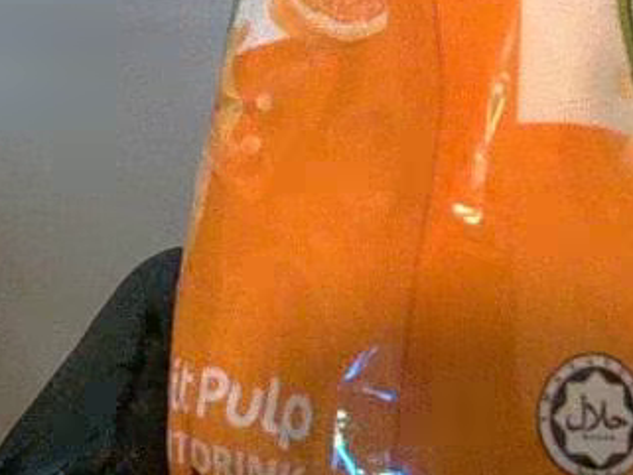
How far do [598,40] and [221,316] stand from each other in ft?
0.12

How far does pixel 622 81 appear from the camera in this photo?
62 millimetres

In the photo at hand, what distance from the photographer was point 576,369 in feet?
0.19

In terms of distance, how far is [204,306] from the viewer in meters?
0.07

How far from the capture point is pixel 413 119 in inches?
2.41

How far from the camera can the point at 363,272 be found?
0.200 ft

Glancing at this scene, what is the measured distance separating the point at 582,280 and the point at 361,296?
0.055ft

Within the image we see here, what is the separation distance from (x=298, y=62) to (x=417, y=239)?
19 mm

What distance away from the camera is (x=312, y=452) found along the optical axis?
6.1 centimetres

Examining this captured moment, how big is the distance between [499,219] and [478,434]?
0.02 metres

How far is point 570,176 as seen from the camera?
0.196ft

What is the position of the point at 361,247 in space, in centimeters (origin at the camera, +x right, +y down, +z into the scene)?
(0.4, 0.1, 6.1)

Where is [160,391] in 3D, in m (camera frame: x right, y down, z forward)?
(-0.014, 0.014, 0.073)

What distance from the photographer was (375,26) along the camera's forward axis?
2.51 inches

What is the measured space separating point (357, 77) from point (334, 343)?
0.02m

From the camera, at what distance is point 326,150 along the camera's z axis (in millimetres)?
64

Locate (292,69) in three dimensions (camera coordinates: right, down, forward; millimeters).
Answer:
(-2, -14, 67)

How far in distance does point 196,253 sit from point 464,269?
2.4 centimetres
